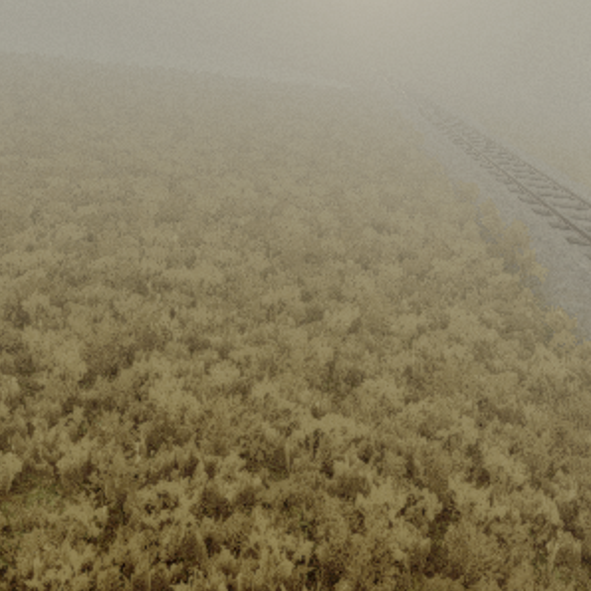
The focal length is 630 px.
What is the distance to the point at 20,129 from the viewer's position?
19.9 metres

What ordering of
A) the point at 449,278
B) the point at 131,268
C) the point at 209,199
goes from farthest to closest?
the point at 209,199, the point at 449,278, the point at 131,268

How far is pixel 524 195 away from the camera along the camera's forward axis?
1910 centimetres

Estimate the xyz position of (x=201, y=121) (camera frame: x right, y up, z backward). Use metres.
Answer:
(-3.96, 7.41, -26.06)

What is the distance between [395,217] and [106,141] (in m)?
9.89

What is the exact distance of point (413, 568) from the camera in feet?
21.7

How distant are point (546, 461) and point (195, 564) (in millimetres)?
4139

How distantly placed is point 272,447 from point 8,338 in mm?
3926

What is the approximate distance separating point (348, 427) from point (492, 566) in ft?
7.14

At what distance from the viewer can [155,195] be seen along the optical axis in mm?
15074

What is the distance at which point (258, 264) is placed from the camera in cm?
1189

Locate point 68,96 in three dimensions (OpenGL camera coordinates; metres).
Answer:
(-10.67, 9.49, -29.15)

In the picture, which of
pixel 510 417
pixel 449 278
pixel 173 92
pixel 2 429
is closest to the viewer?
pixel 2 429

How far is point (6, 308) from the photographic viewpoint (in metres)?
9.87

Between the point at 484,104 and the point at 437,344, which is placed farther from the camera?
the point at 484,104

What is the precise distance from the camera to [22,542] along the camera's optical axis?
5945mm

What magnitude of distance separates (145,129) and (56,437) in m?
18.6

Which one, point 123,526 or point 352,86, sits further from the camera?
point 352,86

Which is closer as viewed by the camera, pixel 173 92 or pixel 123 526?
pixel 123 526

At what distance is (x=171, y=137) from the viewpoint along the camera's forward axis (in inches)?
891

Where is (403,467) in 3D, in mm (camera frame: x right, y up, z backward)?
(1215, -1818, -7450)
